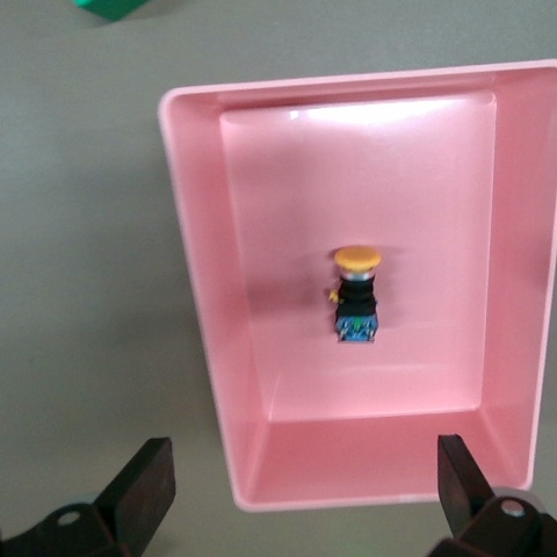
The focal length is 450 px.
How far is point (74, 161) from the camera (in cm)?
36.7
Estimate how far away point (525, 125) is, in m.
0.307
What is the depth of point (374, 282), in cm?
40.3
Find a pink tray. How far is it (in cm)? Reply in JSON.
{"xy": [434, 167], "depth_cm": 36.6}
